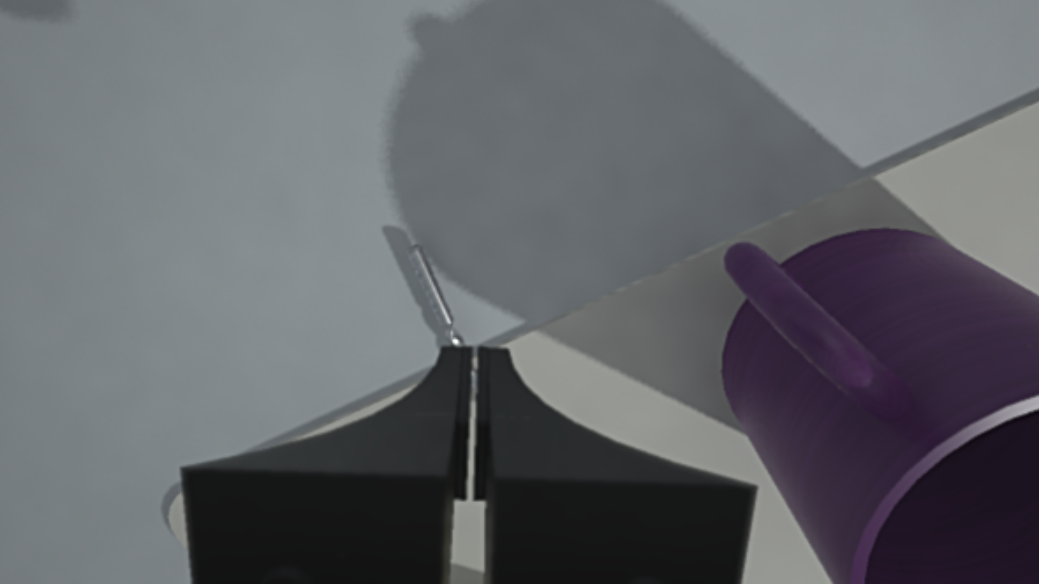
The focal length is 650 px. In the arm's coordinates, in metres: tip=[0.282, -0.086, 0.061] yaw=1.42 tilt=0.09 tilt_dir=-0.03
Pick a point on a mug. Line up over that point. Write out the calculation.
Mug: at (944, 396)
Spot straight below the gripper: (477, 229)
Gap right in the image ≈ 0.097 m
Gap up in the image ≈ -0.005 m
Image right, in the arm's axes = (cos(yaw), sin(yaw)) = (cos(1.42), sin(1.42)) = (0.150, 0.989)
Image up, in the arm's axes = (-sin(yaw), cos(yaw)) = (-0.989, 0.150)
Move = gap right × image right + gap up × image up = 0.097 × (0.150, 0.989) + (-0.005) × (-0.989, 0.150) = (0.019, 0.095) m
New position = tip + move = (0.282, -0.086) + (0.019, 0.095) = (0.301, 0.009) m
Length of the move = √(0.019² + 0.095²) = 0.097 m
Lined up already (within 0.02 m)? 0.097 ≥ 0.02, so no
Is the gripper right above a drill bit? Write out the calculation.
Drill bit: at (437, 298)
Spot straight below the gripper: (477, 229)
Gap right in the image ≈ -0.011 m
Gap up in the image ≈ -0.020 m
Image right, in the arm's axes = (cos(yaw), sin(yaw)) = (cos(1.42), sin(1.42)) = (0.150, 0.989)
Image up, in the arm's axes = (-sin(yaw), cos(yaw)) = (-0.989, 0.150)
Move = gap right × image right + gap up × image up = -0.011 × (0.150, 0.989) + (-0.020) × (-0.989, 0.150) = (0.018, -0.014) m
New position = tip + move = (0.282, -0.086) + (0.018, -0.014) = (0.300, -0.100) m
Length of the move = √(0.018² + (-0.014)²) = 0.023 m
Lined up (within 0.02 m)? 0.023 ≥ 0.02, so no
